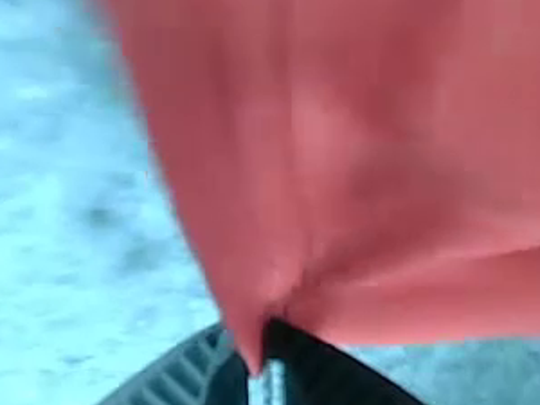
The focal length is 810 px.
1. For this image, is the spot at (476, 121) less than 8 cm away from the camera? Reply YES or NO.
NO.
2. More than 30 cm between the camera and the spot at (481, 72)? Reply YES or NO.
NO.
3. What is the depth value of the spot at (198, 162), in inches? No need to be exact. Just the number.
5
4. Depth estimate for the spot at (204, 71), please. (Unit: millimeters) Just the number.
109
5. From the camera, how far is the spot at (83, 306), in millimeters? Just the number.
149
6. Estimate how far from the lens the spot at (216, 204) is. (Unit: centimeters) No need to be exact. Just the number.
13
